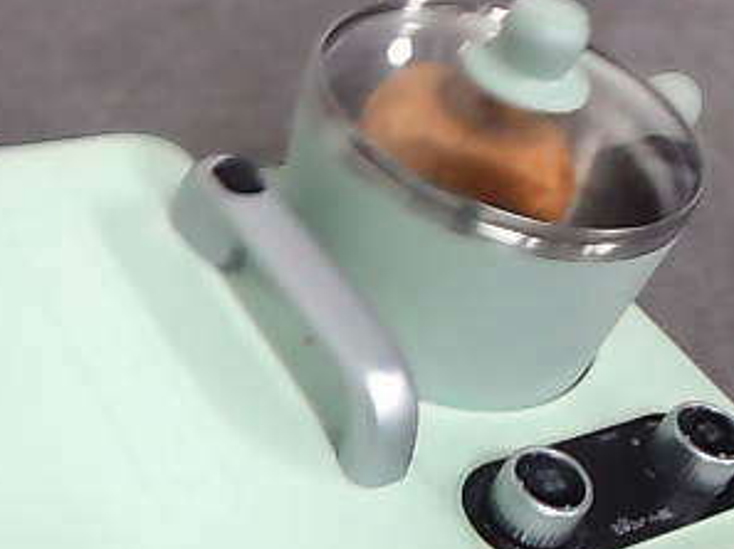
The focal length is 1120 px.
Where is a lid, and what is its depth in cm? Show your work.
Pixel: (507, 132)
Edge pixels: (316, 65), (700, 158)
Apparent size = sqrt((700 - 316)**2 + (158 - 65)**2) = 395 px
Real size ~ 15.1 cm
Distance = focal length * real size / apparent size = 1120 * 15.1 / 395 = 42.8 cm
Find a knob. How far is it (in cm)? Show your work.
Pixel: (542, 493)
Edge pixels: (498, 470), (579, 522)
Apparent size = sqrt((579 - 498)**2 + (522 - 470)**2) = 96 px
Real size ~ 3.3 cm
Distance = focal length * real size / apparent size = 1120 * 3.3 / 96 = 38.5 cm
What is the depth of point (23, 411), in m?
0.356
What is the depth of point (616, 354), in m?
0.486
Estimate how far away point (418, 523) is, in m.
0.359
